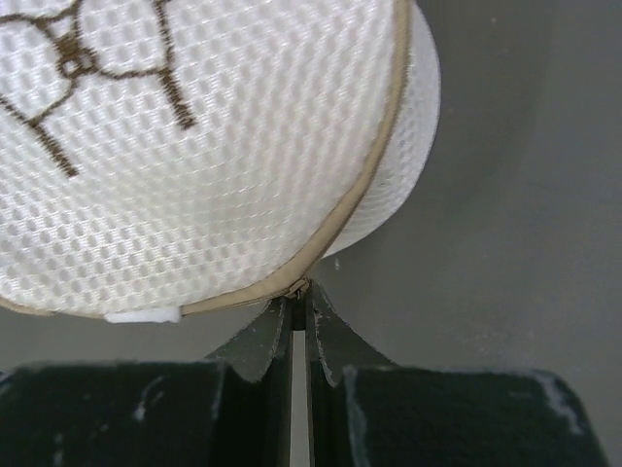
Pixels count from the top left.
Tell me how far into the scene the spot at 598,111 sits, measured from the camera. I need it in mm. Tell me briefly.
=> In this image, the depth of the spot at 598,111 is roughly 167 mm.
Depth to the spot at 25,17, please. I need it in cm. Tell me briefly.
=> The depth of the spot at 25,17 is 8.6 cm.
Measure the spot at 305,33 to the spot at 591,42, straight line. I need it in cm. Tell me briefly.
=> The distance of the spot at 305,33 from the spot at 591,42 is about 15.0 cm.
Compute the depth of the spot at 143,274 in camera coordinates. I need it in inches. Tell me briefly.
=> The range from the camera to the spot at 143,274 is 4.4 in.
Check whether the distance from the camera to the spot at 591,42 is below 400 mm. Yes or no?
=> Yes.
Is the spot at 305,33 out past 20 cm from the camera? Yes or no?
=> No.
